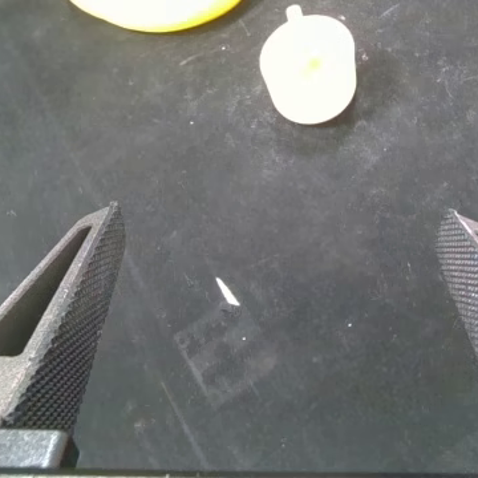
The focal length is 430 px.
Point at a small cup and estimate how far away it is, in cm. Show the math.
Pixel: (311, 71)
Endpoints: (260, 51), (355, 84)
Apparent span = √((355 − 260)² + (84 − 51)²) = 101 px
True span ≈ 6.2 cm
Depth = focal length × true span / apparent span = 430 × 6.2 / 101 = 26.4 cm
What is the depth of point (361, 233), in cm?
25.0
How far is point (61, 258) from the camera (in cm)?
10.7
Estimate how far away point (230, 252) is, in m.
0.270
